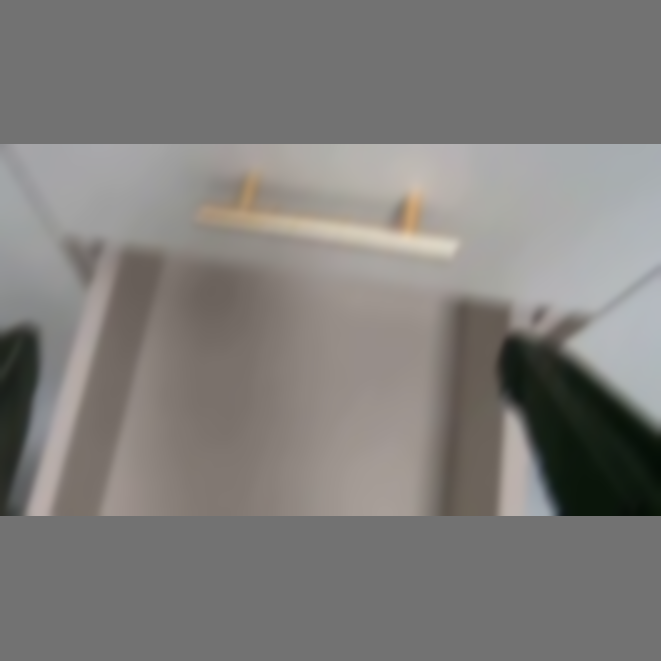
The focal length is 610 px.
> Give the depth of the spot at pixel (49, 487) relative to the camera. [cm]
Around 42 centimeters
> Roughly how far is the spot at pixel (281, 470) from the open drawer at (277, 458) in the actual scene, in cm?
Around 1 centimeter
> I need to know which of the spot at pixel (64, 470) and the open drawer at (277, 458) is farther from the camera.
The open drawer at (277, 458)
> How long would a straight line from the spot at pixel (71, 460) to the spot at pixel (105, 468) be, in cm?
Around 8 centimeters
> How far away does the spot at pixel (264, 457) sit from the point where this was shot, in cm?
Around 59 centimeters
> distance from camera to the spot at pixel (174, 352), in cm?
Around 60 centimeters
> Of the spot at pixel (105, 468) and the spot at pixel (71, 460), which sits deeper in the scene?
The spot at pixel (105, 468)
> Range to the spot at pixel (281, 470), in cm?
Around 59 centimeters
